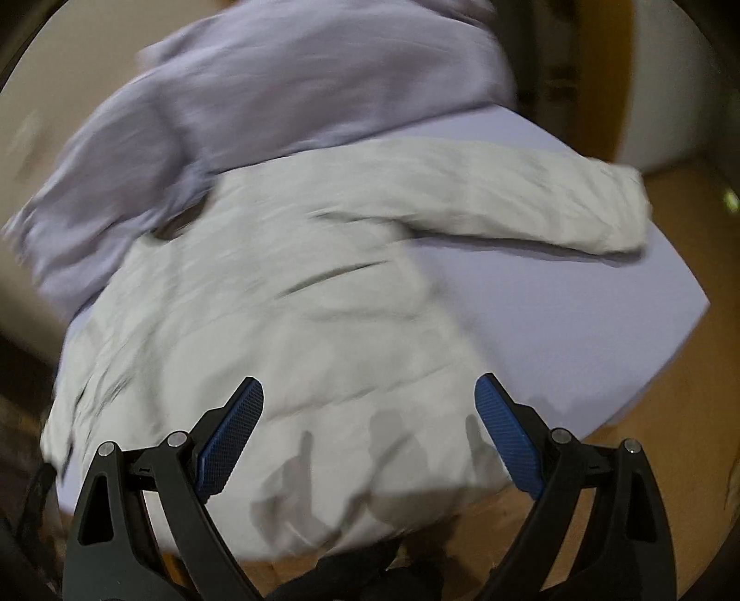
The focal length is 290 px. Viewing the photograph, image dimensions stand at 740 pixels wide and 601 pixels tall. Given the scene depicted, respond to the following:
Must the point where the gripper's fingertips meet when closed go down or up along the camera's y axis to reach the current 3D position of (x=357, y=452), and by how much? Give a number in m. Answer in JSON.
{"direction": "down", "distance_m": 0.057}

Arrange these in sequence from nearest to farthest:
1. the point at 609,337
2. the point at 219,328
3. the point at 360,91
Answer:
the point at 609,337
the point at 219,328
the point at 360,91

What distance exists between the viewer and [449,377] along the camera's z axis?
0.176 m

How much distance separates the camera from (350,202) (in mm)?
267

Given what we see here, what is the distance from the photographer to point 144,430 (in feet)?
0.635

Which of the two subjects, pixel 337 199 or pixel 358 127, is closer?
pixel 337 199

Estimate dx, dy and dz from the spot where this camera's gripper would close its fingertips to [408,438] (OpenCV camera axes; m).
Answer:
(0.024, 0.048, 0.029)

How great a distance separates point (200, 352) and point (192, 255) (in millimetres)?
203

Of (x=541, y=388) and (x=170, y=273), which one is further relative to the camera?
(x=170, y=273)

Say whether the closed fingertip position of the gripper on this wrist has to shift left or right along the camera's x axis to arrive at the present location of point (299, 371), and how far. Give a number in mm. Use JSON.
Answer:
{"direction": "left", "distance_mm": 49}

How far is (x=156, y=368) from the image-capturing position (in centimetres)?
22.7

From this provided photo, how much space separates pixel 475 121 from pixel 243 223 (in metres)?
0.377

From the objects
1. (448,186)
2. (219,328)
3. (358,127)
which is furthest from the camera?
(358,127)

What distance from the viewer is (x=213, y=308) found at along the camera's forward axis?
241 millimetres

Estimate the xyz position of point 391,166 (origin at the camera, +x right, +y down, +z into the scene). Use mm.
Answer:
(26, -153, 296)

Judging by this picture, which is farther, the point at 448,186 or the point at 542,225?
the point at 448,186

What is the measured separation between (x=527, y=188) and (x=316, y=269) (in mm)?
233

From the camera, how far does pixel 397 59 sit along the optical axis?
28.5 cm

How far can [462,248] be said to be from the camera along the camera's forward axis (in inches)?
9.68

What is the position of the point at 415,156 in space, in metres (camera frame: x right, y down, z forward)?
(0.056, -0.171, 0.303)

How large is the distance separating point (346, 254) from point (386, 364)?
0.321 ft

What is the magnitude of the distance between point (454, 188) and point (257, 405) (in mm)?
251

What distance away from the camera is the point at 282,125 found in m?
0.335

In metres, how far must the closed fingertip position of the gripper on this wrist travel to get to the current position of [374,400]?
0.051

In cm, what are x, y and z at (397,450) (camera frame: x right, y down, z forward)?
(1.8, 9.1, 15.4)

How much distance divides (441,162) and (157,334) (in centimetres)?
38.2

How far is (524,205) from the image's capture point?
23.4 centimetres
